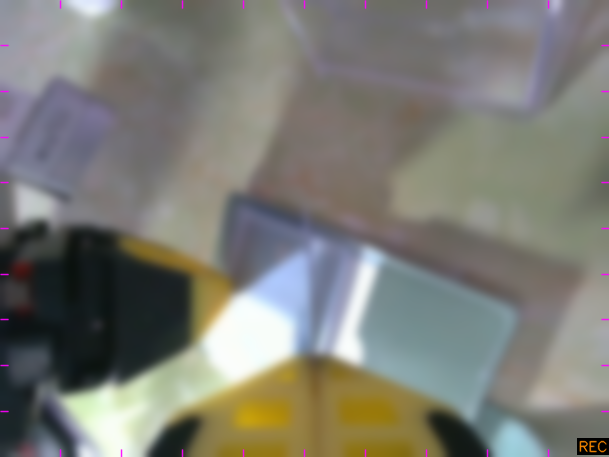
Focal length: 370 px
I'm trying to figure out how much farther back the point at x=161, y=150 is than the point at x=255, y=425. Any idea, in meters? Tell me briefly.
by 0.194 m
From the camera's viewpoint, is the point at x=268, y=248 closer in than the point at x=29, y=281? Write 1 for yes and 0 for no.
0
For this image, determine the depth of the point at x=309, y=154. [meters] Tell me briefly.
Estimated at 0.197 m.
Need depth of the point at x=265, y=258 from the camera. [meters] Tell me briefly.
About 0.199 m.
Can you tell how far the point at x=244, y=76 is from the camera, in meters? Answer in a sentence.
The point at x=244, y=76 sits about 0.222 m away.
